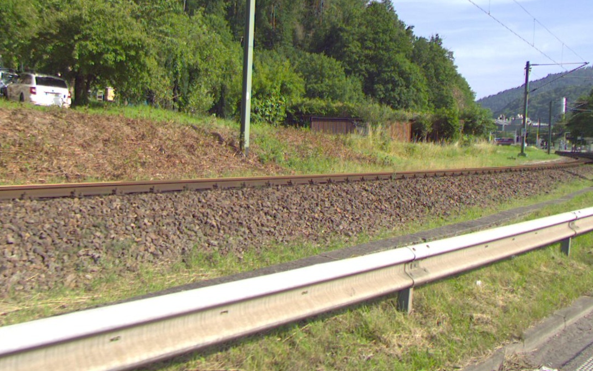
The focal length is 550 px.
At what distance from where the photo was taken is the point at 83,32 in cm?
1889

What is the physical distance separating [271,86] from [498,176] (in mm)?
11953

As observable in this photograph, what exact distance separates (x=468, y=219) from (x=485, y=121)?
53177mm

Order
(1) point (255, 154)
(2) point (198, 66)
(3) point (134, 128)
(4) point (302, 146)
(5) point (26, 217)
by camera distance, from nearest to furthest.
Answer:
(5) point (26, 217) → (3) point (134, 128) → (1) point (255, 154) → (4) point (302, 146) → (2) point (198, 66)

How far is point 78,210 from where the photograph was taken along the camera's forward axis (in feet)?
19.1

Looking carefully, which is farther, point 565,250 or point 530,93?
point 530,93

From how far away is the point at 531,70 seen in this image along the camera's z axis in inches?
1785

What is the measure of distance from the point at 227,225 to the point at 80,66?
659 inches

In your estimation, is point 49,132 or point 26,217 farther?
point 49,132

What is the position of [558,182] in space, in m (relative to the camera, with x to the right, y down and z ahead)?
(8.27, -0.14, 18.76)

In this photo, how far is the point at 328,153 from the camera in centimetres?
2030

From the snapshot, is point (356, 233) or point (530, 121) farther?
point (530, 121)

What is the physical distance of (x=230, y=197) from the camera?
768 centimetres

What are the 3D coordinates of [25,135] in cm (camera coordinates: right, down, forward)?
(-624, -109, 1202)

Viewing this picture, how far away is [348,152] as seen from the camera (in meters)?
21.1

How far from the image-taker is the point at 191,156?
48.7 ft

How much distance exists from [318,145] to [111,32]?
342 inches

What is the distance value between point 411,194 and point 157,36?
1675cm

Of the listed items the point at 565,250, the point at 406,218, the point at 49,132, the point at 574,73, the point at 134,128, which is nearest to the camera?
the point at 565,250

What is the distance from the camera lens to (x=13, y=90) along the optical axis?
20832 millimetres

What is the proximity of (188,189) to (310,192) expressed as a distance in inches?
90.3

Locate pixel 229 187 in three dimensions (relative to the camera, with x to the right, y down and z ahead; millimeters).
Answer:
(-1057, 31, 8573)

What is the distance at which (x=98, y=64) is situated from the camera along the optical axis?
69.6ft
